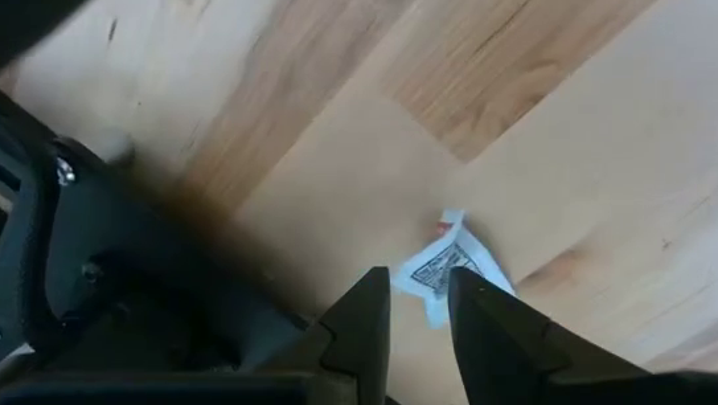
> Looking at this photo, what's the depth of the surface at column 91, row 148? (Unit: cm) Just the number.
14.9
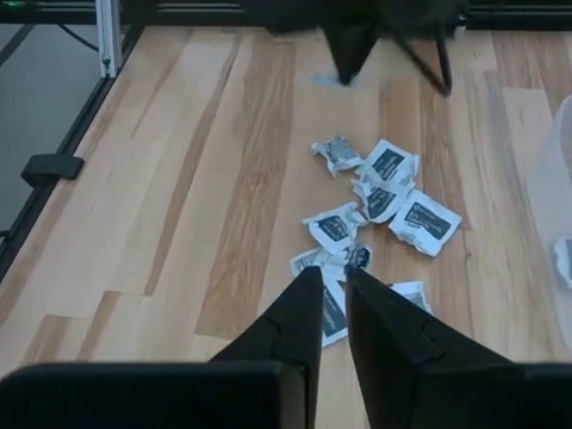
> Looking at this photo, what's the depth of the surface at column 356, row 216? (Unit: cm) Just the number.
34.2
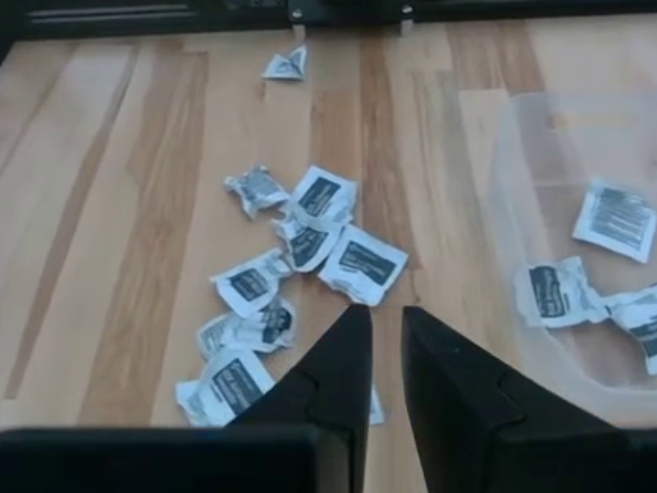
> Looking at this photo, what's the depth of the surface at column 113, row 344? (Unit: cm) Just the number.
33.1
